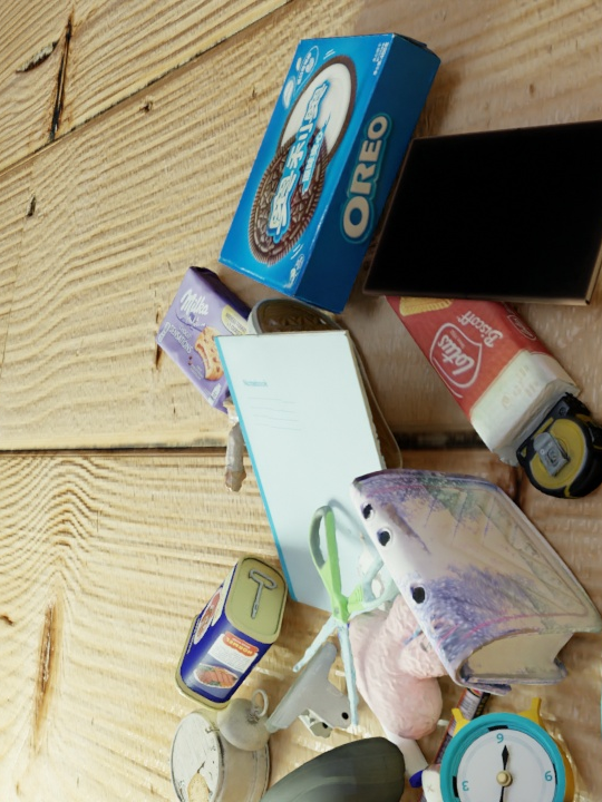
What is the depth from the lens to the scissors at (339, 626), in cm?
78.2
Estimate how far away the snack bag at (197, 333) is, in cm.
106.6
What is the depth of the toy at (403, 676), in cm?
76.9
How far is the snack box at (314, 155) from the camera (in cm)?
94.5
